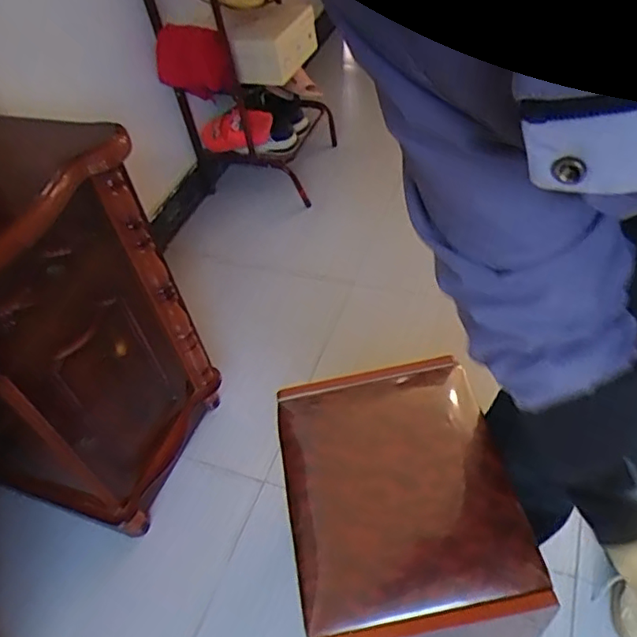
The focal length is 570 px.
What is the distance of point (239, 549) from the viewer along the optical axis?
109.5 centimetres

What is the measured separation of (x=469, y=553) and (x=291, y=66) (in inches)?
55.20

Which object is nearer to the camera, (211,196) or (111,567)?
(111,567)

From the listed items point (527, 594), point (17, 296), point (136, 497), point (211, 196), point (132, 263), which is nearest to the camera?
point (527, 594)

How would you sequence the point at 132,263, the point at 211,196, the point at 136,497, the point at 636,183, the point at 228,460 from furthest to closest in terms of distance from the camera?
the point at 211,196 → the point at 228,460 → the point at 136,497 → the point at 132,263 → the point at 636,183

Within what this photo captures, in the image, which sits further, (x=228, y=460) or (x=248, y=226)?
(x=248, y=226)

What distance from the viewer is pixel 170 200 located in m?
1.71

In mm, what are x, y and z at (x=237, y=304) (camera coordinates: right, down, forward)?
(-251, -43, 1781)

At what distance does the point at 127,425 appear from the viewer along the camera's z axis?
3.345 ft

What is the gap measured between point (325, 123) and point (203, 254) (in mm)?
626

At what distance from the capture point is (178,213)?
1746 millimetres

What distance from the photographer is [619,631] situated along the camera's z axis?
35.36 inches

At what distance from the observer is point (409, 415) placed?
794 mm

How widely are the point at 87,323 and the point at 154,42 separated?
97.2 centimetres

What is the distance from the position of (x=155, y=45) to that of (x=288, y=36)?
35.0cm

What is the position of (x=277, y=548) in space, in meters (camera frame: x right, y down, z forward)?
(-0.079, 0.437, 1.089)

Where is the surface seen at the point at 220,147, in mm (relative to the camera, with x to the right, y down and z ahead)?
(-313, -546, 1827)

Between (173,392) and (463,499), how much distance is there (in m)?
0.65

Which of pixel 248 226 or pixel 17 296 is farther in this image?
pixel 248 226

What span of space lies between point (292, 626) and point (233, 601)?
0.396ft

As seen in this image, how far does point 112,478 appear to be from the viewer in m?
1.01

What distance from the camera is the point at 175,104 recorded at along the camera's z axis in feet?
5.33

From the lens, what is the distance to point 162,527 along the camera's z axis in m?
1.12
